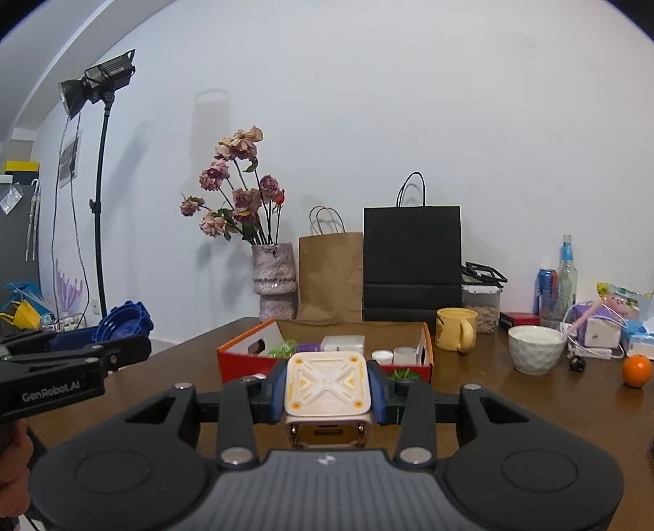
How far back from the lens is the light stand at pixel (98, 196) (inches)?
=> 31.5
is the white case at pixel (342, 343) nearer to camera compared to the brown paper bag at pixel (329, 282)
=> Yep.
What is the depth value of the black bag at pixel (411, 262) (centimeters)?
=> 74.0
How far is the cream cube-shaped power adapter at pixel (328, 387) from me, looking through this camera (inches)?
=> 4.5
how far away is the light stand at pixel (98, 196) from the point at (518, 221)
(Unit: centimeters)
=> 135.2
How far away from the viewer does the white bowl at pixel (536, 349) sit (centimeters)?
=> 42.2
